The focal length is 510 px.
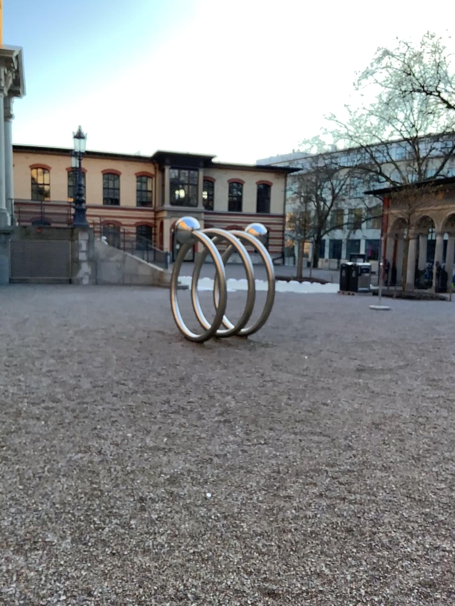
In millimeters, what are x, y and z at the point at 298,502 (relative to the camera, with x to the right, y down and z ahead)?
(462, 1320, 3252)

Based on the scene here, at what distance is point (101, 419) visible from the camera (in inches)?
181

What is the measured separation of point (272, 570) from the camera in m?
2.56

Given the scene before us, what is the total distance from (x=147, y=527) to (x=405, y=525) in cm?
153

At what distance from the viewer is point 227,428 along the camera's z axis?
14.9 ft

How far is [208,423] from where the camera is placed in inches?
182

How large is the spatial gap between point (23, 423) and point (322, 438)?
2.61 metres

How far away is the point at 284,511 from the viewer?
3.12 m

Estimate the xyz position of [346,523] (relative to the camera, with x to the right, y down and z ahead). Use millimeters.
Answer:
(711, 1351, 3016)

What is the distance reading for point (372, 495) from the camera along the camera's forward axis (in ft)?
11.1

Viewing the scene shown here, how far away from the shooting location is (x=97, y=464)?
368 cm

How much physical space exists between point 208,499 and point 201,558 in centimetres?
61

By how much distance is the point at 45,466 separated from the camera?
11.9 ft

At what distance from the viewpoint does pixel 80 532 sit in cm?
282

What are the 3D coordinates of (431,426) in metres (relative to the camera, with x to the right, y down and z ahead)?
(1.92, 1.22, 4.76)
